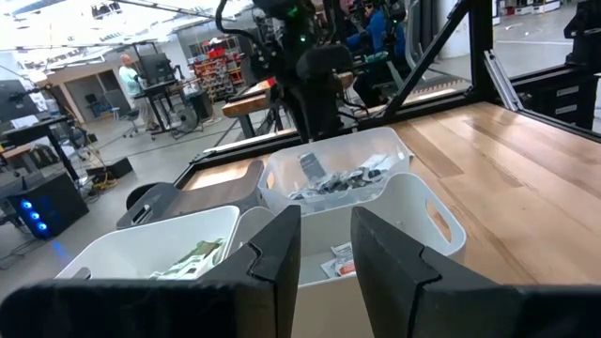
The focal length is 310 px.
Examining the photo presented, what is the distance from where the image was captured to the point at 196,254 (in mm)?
355

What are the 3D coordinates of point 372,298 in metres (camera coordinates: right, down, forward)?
(0.019, 0.035, 0.084)

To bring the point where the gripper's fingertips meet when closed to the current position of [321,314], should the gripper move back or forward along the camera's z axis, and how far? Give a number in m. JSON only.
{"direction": "forward", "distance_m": 0.132}

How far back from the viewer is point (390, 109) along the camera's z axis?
2.558 ft

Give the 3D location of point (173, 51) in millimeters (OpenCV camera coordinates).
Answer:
(-1854, -1728, 4313)

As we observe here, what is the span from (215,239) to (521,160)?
1.490 ft

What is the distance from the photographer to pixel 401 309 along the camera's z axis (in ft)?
0.22

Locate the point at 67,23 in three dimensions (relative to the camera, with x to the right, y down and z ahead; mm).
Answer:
(-3003, -1887, 3827)

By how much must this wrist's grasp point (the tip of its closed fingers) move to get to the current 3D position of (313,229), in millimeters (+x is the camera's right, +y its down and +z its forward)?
(2, 49, 251)

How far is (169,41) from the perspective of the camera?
4264mm

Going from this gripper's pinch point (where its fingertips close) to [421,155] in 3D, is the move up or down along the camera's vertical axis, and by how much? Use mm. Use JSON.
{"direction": "up", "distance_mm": 50}

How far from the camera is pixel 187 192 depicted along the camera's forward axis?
54.7 centimetres

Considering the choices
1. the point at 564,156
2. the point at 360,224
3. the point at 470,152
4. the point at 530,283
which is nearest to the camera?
the point at 360,224

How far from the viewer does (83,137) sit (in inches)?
150.93

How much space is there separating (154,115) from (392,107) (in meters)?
4.43

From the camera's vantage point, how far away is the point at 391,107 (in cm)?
77.9

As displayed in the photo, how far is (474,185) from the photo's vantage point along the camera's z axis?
42.2 cm

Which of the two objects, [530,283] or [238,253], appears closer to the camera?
[238,253]

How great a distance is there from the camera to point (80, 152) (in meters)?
3.87

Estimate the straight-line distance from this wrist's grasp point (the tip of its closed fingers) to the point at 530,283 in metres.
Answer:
0.26

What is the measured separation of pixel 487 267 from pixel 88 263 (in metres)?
0.44

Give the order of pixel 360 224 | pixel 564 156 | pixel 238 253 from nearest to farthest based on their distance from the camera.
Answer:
1. pixel 238 253
2. pixel 360 224
3. pixel 564 156

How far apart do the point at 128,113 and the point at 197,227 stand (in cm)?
476.9

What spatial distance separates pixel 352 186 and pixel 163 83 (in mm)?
4439

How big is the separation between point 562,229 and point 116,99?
5.14m

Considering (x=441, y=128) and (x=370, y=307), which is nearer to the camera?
(x=370, y=307)

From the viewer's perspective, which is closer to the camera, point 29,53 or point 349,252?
point 349,252
